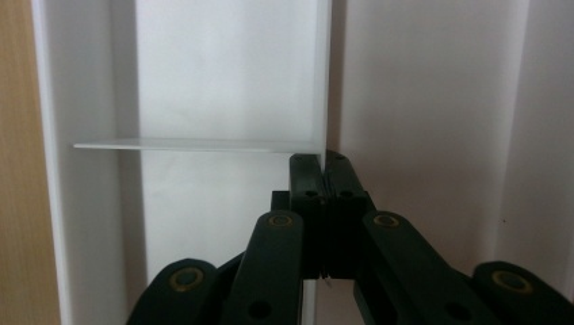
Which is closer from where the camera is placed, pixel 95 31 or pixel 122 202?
pixel 95 31

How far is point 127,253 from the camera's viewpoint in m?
0.204

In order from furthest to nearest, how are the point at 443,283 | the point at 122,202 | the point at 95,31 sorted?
the point at 122,202 → the point at 95,31 → the point at 443,283

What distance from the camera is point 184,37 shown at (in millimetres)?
186

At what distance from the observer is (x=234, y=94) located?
18.9 cm

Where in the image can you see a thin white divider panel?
(324, 81)

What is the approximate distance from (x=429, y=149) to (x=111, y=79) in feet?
0.690

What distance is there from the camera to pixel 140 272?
0.205m

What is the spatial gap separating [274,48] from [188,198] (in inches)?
4.44

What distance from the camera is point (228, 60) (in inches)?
7.35

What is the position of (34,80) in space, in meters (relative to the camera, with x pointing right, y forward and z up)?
(-0.194, 0.224, 0.063)

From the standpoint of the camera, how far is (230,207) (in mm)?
197

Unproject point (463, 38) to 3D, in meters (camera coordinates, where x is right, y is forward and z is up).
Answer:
(0.110, 0.181, 0.077)

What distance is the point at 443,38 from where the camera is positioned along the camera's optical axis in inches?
7.13

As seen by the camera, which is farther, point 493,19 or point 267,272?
point 493,19

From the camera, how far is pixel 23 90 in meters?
0.225

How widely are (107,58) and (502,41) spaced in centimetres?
24.7

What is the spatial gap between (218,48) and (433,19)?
135mm
